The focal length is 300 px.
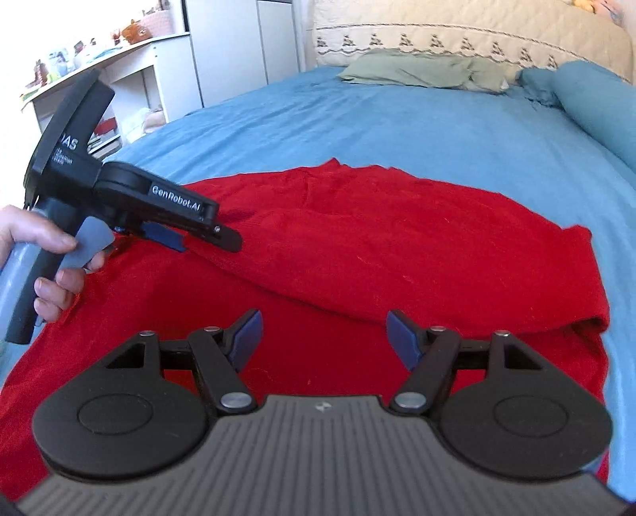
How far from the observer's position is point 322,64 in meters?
1.42

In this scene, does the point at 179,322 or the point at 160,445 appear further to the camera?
the point at 179,322

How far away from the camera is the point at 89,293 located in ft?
0.75

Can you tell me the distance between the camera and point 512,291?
7.29 inches

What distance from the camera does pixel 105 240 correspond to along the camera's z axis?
17.7 centimetres

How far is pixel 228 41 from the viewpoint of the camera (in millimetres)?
1036

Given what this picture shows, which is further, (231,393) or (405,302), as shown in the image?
(405,302)

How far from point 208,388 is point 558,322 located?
0.709ft

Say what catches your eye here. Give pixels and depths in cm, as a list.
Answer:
- green pillow [421,72]: 90.2 cm
- sweater [398,246]: 23.8 cm

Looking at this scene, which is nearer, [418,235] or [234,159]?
[418,235]

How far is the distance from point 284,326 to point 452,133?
0.47 m

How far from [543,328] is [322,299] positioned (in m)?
0.16

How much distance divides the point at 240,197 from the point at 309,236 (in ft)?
0.41

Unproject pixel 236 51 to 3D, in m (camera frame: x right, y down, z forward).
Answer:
(-0.397, -0.922, 1.106)

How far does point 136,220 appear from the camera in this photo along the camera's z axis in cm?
16.9

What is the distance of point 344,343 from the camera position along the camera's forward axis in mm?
176

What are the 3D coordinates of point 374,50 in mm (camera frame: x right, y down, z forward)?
(234, -908, 1107)

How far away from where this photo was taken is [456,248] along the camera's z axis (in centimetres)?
22.8
